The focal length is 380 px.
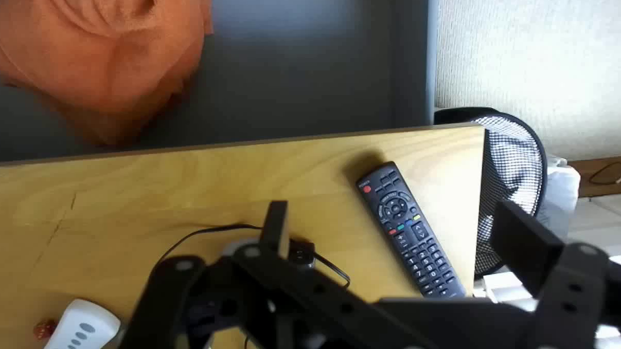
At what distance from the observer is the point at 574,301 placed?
83mm

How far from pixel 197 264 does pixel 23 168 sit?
398 millimetres

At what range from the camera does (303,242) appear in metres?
0.458

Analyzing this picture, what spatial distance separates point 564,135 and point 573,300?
62.45 inches

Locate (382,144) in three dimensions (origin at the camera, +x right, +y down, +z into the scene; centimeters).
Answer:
(8.4, -3.5, 44.0)

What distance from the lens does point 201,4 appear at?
1.700 feet

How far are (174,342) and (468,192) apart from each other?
45.6 cm

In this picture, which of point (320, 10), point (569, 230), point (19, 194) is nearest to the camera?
point (19, 194)

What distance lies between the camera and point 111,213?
0.425m

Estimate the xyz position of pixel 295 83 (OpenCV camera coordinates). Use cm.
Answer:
(-2.6, -15.2, 62.8)

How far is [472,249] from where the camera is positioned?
502mm

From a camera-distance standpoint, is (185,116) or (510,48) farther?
(510,48)

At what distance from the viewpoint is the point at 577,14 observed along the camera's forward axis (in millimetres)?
1248

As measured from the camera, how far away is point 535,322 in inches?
3.05

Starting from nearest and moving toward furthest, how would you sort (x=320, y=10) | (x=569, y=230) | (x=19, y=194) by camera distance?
(x=19, y=194) < (x=320, y=10) < (x=569, y=230)

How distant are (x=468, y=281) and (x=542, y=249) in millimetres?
436

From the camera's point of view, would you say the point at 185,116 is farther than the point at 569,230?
No

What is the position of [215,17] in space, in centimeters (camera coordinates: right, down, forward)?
(-14.7, -24.3, 58.4)

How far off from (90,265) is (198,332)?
0.408 metres

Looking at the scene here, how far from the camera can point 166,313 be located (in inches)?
3.47

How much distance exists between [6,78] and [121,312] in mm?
366

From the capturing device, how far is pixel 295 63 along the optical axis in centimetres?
61.8

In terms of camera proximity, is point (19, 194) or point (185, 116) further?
point (185, 116)
